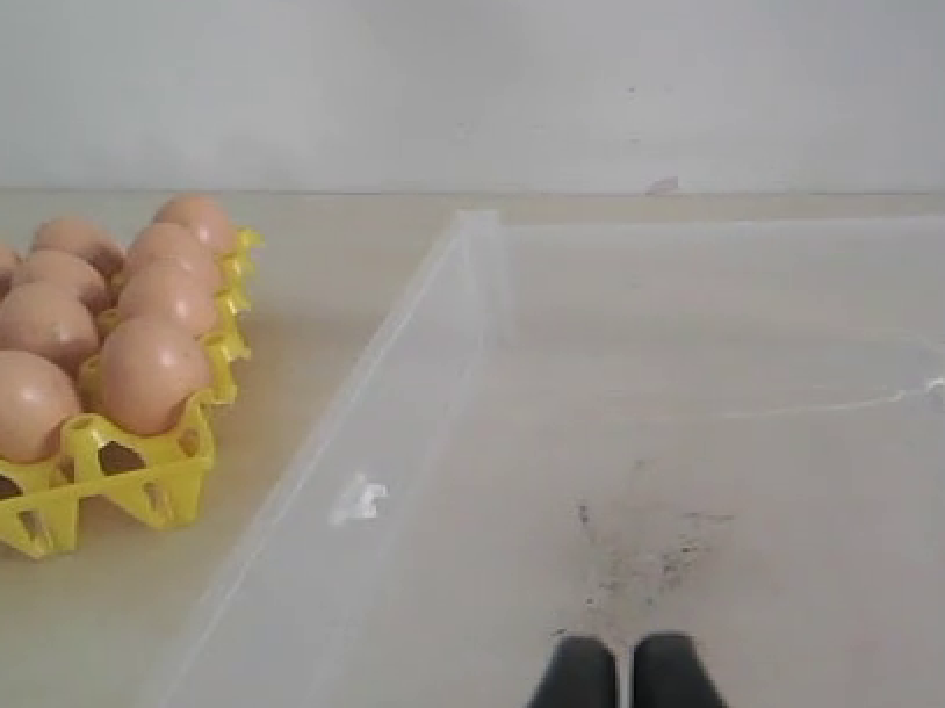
For the brown egg @ (154, 363), the width is 4.7 cm.
The distance from the camera to the box is 47.3 cm.
